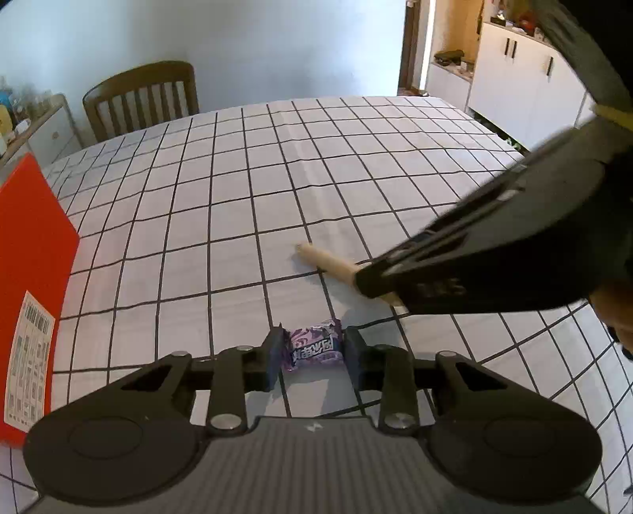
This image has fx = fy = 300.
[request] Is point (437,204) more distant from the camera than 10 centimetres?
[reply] Yes
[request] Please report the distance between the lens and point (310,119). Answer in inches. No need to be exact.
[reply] 14 inches
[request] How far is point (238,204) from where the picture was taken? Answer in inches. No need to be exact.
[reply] 9 inches
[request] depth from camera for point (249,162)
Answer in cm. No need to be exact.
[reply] 28 centimetres
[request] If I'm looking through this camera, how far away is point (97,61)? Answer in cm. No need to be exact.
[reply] 60 centimetres
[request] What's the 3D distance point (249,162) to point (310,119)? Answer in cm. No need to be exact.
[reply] 12 centimetres
